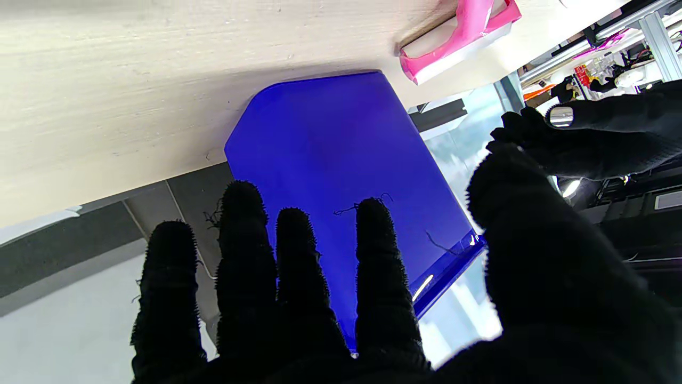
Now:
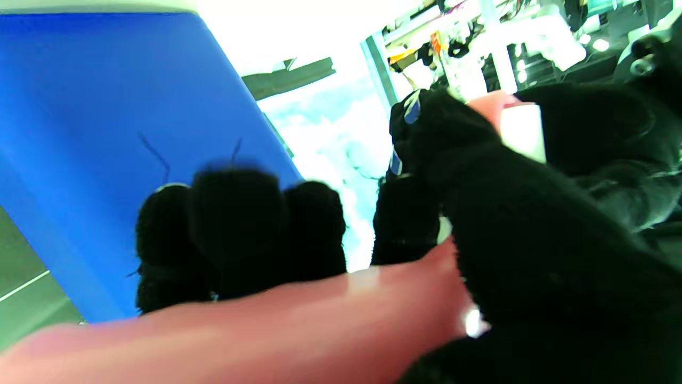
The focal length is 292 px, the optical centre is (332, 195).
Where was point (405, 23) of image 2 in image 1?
[545, 60]
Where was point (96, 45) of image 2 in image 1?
[332, 96]
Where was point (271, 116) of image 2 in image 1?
hidden
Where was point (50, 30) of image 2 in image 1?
[311, 88]
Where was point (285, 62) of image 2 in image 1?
[418, 106]
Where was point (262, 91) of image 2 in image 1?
hidden
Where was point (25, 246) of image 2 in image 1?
hidden
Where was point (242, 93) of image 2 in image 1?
[413, 128]
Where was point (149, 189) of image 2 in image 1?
[358, 194]
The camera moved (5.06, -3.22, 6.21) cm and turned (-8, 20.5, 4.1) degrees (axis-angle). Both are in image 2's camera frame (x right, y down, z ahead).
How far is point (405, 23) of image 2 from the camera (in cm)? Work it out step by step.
Match in image 1: (545, 60)
Lens distortion: small
With the camera's turn undone = (545, 60) rotated by (8, -20.5, -4.1) degrees = (413, 24)
Disparity in x = 413 - 405 = 8 px, too small to triangulate
Depth ≈ 105.7 cm
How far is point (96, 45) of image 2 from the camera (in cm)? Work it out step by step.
Match in image 1: (332, 96)
Lens distortion: small
With the camera's turn undone = (332, 96) rotated by (8, -20.5, -4.1) degrees = (209, 42)
Disparity in x = 209 - 96 = 113 px
Pixels from centre = 209 - 332 = -123 px
Depth = (focal length * move right - pixels from centre * move ahead) / disparity = (292 * 5.06 - (-123) * 6.21) / 113 = (1477.52 - (-763.83)) / 113 = 2241.35 / 113 = 19.8 cm
